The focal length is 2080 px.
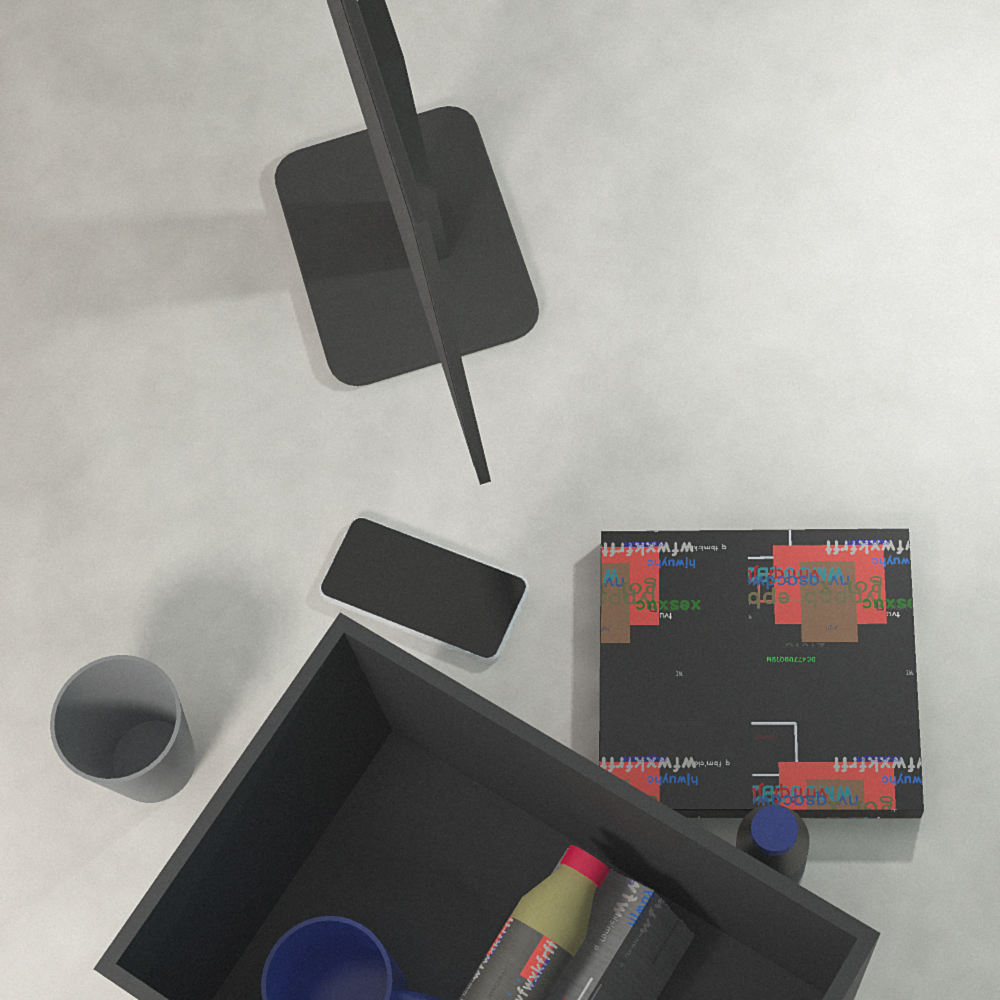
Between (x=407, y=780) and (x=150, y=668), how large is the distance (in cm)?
20.0

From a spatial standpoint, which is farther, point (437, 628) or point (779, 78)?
point (779, 78)

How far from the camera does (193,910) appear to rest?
1.303 meters

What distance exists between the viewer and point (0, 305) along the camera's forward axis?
1.663m

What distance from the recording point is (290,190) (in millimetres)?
1668

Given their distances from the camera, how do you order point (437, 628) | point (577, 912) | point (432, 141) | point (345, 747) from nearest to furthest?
point (577, 912), point (345, 747), point (437, 628), point (432, 141)

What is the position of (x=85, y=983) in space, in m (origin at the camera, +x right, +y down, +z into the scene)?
(-0.288, 0.336, 1.446)

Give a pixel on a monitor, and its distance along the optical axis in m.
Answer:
(368, 243), 1.643 m

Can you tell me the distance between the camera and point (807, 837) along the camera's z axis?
1.365m

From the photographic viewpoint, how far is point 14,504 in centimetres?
159.4

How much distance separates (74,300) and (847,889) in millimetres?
754

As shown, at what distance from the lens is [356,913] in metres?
1.445

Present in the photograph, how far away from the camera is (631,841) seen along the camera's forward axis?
133.3 centimetres

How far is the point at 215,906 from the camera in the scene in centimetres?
133.8

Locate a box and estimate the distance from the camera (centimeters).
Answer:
(761,671), 146.5 centimeters

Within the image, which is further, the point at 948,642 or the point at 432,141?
the point at 432,141

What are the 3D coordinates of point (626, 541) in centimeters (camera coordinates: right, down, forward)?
(9.2, 3.0, 151.2)

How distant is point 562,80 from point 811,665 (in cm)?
54.1

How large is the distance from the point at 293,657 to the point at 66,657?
0.560 feet
